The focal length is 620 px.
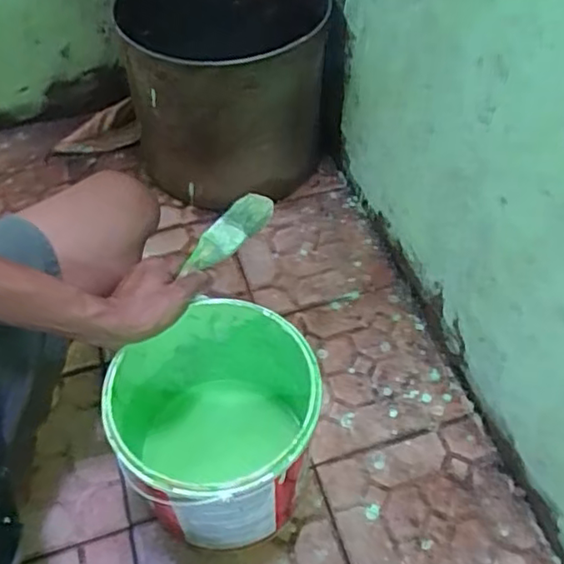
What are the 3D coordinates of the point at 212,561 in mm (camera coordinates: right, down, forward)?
(-70, 281, 630)

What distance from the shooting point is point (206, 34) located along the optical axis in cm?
96.7

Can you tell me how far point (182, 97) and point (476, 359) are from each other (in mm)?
488

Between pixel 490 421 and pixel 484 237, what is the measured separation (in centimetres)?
21.1

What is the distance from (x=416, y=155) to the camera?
0.718 m

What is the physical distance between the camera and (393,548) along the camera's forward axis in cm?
63.4

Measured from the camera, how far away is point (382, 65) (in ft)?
2.528

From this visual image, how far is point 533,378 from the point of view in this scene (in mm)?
590

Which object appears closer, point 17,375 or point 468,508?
point 17,375

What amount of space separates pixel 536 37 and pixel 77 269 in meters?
0.451

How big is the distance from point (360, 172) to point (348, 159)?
51mm

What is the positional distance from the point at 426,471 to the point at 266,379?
0.660 ft

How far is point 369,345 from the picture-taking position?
0.782m

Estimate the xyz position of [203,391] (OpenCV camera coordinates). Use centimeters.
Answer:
(-8.9, 12.4, 70.4)

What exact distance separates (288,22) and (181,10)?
21.0 centimetres

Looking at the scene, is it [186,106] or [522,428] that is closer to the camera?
[522,428]

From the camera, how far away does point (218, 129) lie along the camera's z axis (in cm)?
82.6

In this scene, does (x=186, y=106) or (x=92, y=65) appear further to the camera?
(x=92, y=65)

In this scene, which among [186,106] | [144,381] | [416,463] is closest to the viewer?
[144,381]

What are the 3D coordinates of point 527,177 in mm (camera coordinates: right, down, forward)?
(204, -87, 513)

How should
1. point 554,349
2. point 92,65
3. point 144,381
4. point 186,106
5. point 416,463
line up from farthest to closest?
point 92,65
point 186,106
point 416,463
point 144,381
point 554,349

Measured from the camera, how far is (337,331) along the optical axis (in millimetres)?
798

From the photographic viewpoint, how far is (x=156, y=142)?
90.4cm
